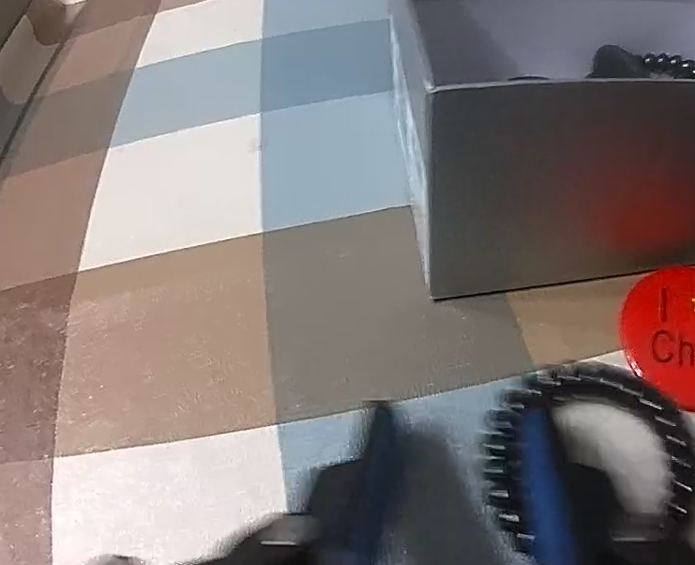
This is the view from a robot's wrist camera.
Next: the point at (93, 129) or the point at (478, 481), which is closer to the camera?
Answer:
The point at (478, 481).
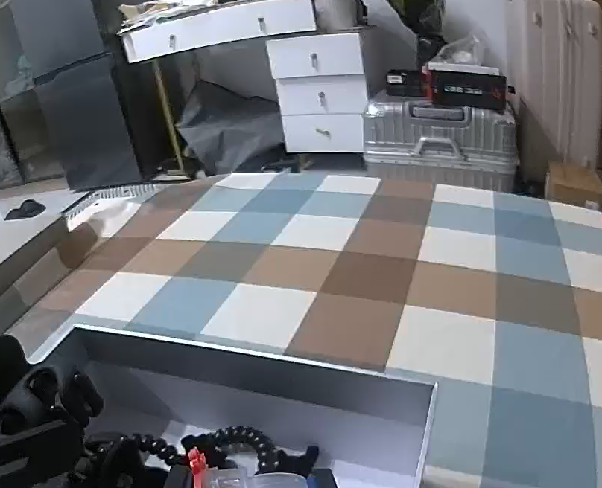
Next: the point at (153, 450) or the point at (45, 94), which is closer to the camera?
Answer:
The point at (153, 450).
